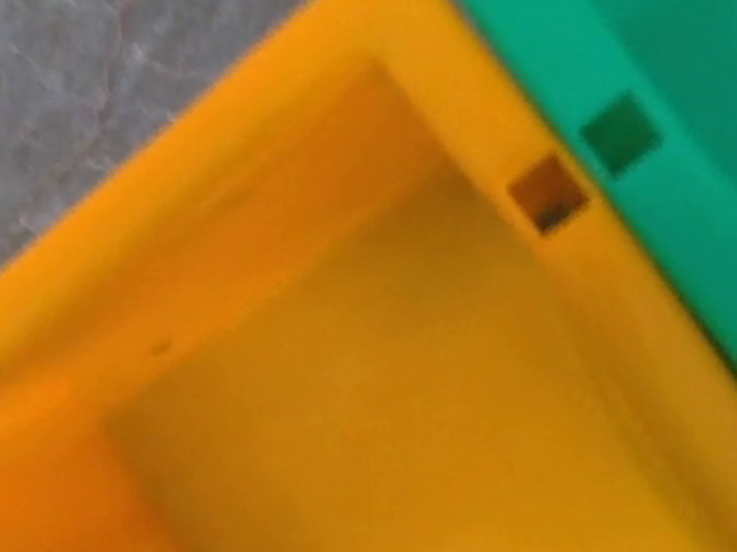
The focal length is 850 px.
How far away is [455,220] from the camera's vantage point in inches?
6.75

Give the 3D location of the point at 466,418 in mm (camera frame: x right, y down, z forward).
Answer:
(20, 29, 170)

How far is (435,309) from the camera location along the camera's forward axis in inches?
6.77

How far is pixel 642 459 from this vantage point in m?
0.163

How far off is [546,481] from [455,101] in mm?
96

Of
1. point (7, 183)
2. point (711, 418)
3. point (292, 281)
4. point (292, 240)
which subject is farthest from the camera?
point (7, 183)

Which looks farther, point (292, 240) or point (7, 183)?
point (7, 183)

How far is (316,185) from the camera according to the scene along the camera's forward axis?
129mm

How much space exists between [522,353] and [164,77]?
0.322 feet

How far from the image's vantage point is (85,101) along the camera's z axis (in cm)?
19.4

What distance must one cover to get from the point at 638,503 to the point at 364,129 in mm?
95

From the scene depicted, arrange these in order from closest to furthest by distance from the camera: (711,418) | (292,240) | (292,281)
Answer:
(711,418) < (292,240) < (292,281)

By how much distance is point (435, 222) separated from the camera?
17.2 cm

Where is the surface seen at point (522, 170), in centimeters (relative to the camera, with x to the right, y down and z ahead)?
(1.7, -1.1, 9.5)

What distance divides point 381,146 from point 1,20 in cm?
11.7

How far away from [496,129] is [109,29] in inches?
5.01

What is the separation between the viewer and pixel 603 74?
92 mm

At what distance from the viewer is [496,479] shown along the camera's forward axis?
0.169m

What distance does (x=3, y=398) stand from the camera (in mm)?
120

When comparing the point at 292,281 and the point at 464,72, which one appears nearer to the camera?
the point at 464,72

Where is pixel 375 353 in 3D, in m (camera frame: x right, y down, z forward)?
(0.001, 0.016, 0.175)

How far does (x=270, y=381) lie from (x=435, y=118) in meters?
0.096

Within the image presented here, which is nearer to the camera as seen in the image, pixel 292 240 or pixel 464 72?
pixel 464 72
